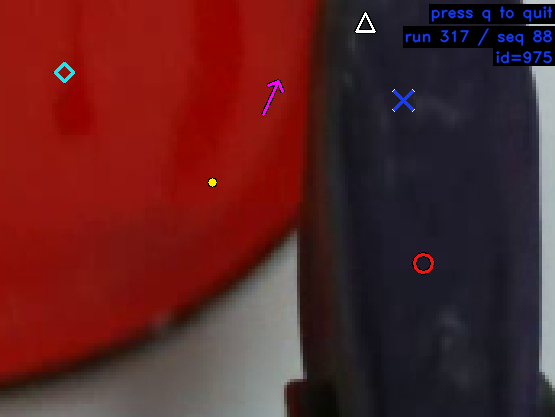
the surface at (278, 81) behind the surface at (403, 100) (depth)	16.5 cm.
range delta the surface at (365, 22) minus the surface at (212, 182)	-14.8 cm.
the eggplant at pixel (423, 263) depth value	17.1 cm.
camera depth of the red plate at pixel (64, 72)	34.5 cm.
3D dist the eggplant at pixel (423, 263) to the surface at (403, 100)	2.3 cm.
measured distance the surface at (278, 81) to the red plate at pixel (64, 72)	5.7 cm.
